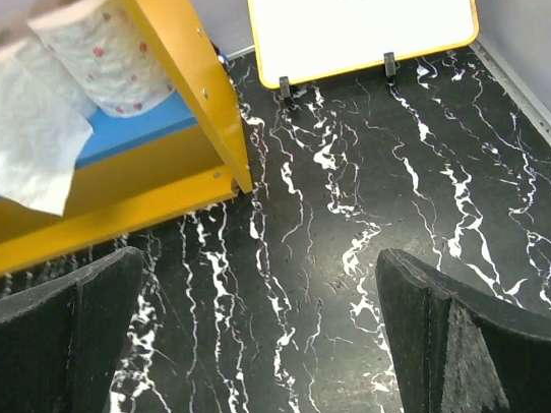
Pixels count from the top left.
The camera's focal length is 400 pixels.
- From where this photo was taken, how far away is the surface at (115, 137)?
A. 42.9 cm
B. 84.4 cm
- A
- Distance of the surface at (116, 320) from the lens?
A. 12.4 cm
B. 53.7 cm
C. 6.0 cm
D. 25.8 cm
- A
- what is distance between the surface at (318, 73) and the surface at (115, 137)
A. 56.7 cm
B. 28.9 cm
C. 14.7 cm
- B
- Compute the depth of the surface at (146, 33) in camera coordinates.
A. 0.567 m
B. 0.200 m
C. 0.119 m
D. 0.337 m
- D
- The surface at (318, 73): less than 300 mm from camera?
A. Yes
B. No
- B
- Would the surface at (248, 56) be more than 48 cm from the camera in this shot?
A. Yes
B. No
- A
